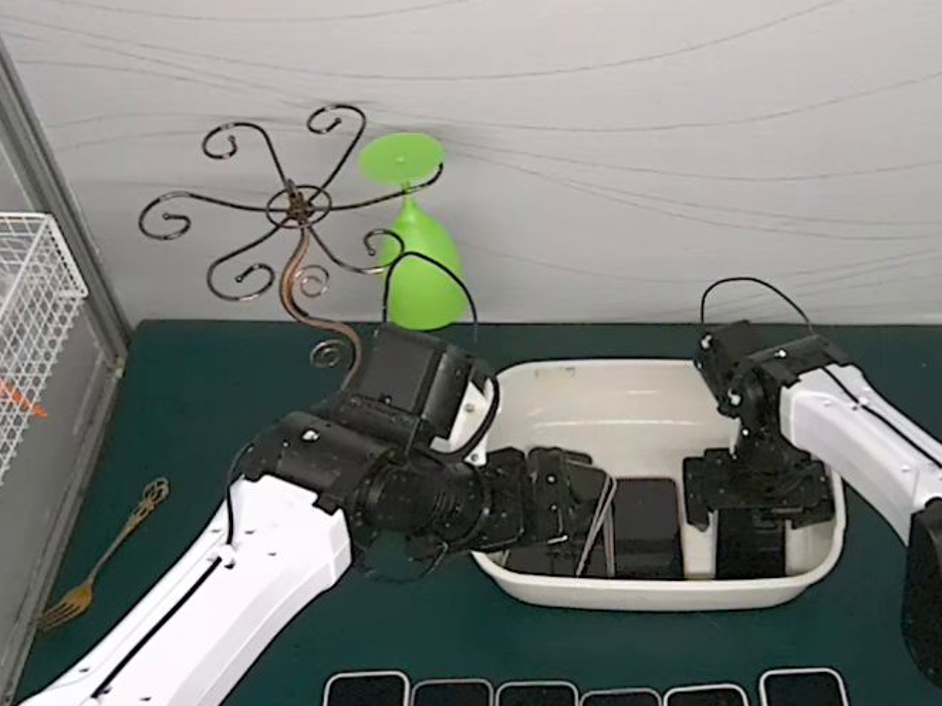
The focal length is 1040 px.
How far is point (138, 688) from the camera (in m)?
0.466
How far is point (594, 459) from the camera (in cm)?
111.3
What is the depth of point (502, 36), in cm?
97.6
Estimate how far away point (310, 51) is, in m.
0.990
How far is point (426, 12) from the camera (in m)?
0.966
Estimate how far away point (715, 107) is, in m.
1.040
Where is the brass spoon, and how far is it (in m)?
(63, 610), 1.001 m
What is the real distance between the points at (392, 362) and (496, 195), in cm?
53.1
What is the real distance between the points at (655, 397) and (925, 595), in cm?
51.8
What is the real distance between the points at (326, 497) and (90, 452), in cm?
76.0
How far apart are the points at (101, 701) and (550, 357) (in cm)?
69.8
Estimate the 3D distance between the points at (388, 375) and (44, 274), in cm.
31.2
